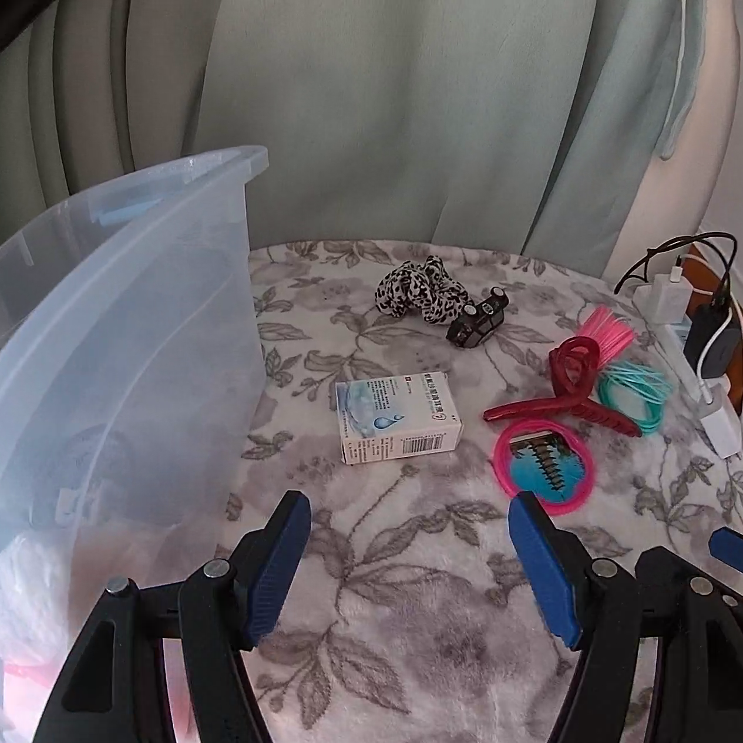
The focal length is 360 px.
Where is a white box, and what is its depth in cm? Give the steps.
Position in the image: (390, 417)
Endpoints: (338, 424), (456, 411)
Apparent size = sqrt((456 - 338)**2 + (424 - 411)**2) = 119 px
Actual size ~ 7.0 cm
Depth = focal length * actual size / apparent size = 360 * 7.0 / 119 = 21.2 cm
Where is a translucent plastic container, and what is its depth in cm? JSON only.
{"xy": [103, 369], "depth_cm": 7.5}
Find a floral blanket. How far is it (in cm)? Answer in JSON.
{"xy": [410, 645], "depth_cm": 15.0}
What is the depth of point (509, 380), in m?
0.273
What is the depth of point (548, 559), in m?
0.082
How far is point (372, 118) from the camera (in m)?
0.269
